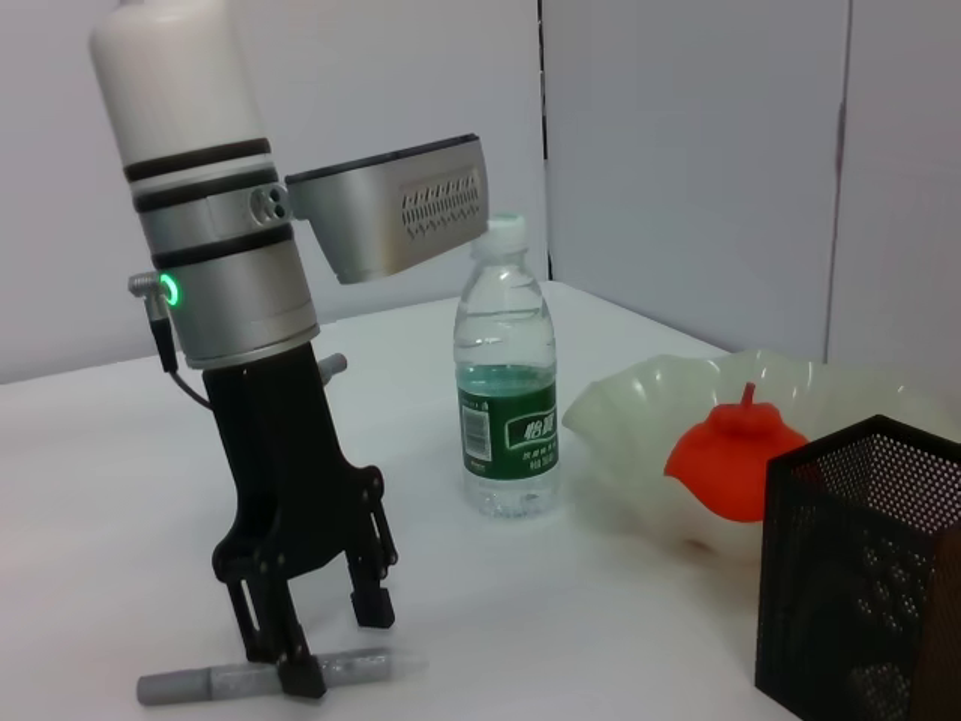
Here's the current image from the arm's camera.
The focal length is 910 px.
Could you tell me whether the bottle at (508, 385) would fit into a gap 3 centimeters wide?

No

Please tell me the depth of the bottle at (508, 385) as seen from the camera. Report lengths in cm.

It's 51.5 centimeters away.

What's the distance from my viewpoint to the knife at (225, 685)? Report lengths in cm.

Roughly 40.7 centimeters from the viewpoint.

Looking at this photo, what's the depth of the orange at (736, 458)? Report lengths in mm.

Depth: 489 millimeters.

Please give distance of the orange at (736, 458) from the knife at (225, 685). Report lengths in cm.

It's about 27.8 centimeters.

